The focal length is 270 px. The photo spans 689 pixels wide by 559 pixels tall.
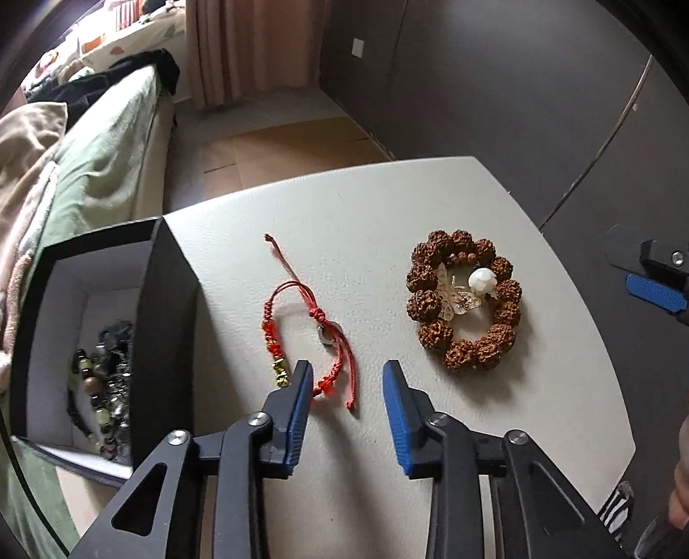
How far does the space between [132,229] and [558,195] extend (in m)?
0.67

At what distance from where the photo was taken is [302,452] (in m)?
0.11

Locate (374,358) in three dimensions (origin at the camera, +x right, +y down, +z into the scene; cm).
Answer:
(1.6, 4.2, 14.0)

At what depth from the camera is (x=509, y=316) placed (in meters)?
0.14

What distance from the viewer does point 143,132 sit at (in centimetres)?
48.5

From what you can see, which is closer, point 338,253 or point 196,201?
point 338,253

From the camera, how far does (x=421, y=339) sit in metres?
0.14

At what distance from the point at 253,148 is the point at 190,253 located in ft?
3.19

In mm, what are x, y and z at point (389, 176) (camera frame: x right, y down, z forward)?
(38, -89, 218)

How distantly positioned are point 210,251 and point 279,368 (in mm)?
92

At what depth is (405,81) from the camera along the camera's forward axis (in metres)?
0.72

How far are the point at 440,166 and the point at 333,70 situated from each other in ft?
4.35

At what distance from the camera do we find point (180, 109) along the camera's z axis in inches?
42.65

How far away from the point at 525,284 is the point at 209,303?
22.3 centimetres

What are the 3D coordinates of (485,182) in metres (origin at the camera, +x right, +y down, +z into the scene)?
(0.139, -0.099, 0.233)

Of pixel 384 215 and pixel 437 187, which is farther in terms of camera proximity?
pixel 437 187

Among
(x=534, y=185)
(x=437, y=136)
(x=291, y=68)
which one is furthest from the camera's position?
(x=291, y=68)

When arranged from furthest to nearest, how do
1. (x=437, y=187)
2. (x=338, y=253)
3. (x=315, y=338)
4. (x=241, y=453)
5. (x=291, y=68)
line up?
(x=291, y=68)
(x=437, y=187)
(x=338, y=253)
(x=315, y=338)
(x=241, y=453)

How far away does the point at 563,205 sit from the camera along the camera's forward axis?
0.42m

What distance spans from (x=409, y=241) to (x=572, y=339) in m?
0.16

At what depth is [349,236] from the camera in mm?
180

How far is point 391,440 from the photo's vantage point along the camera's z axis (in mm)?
118

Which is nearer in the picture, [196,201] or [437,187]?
[437,187]
